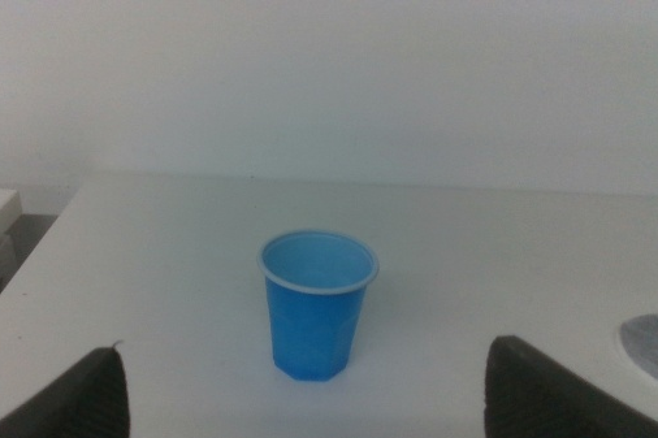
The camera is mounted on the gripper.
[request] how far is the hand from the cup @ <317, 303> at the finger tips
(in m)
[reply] 0.207m.
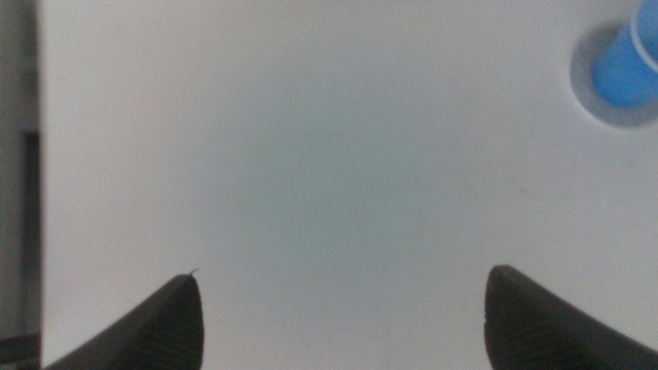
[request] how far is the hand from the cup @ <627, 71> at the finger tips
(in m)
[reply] 0.334m.
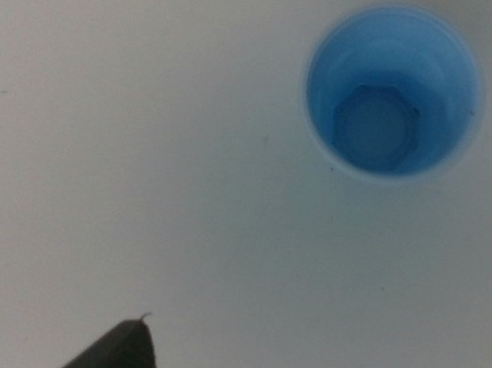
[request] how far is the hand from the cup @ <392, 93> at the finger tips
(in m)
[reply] 0.213m.
